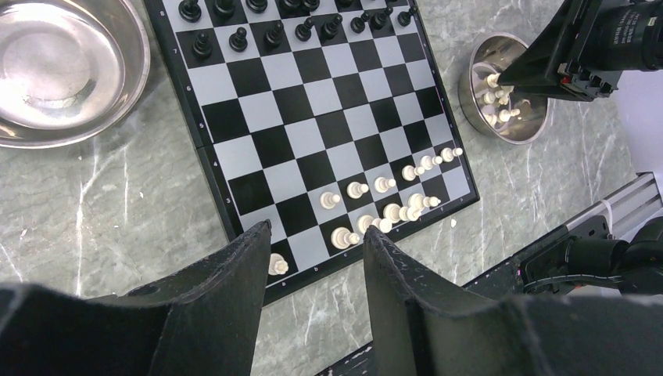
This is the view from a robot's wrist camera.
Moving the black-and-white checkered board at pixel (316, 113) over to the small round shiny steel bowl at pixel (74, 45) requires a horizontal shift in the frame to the left.
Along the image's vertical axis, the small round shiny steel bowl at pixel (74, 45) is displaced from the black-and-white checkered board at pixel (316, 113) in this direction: up.
